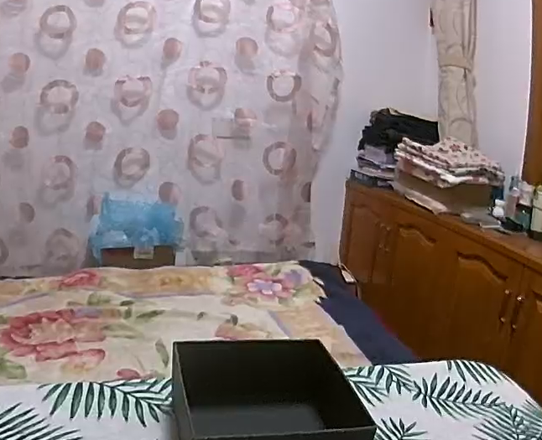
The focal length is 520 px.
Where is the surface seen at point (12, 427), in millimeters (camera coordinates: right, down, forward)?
(-206, 159, 349)

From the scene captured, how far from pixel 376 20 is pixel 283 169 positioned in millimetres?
905

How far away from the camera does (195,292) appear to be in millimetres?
1443

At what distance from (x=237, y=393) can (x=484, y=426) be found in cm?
24.3

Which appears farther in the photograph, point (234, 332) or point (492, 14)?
point (492, 14)

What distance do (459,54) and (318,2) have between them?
2.141 feet

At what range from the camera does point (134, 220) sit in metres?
2.126

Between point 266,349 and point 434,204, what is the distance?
1.617 metres

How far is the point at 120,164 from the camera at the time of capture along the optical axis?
6.981ft

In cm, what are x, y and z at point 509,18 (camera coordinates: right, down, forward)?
(105.1, -93.9, 197.7)

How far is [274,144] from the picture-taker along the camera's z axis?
90.59 inches

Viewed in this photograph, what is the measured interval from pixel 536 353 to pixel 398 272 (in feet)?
2.596

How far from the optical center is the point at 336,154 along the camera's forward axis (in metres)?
2.453

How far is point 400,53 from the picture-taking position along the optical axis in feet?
8.036

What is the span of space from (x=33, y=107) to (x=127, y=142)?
0.425 meters

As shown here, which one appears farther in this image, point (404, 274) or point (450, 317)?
point (404, 274)

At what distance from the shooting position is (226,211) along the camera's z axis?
90.40 inches

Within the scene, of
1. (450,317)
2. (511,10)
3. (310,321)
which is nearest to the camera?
(310,321)

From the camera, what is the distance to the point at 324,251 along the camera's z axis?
2.520 metres

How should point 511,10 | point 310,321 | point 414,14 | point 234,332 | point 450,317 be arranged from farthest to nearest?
point 414,14, point 511,10, point 450,317, point 310,321, point 234,332

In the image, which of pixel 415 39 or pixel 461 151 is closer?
pixel 461 151

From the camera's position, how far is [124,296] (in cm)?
136.0

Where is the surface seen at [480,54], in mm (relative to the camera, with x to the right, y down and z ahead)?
(964, -806, 2165)
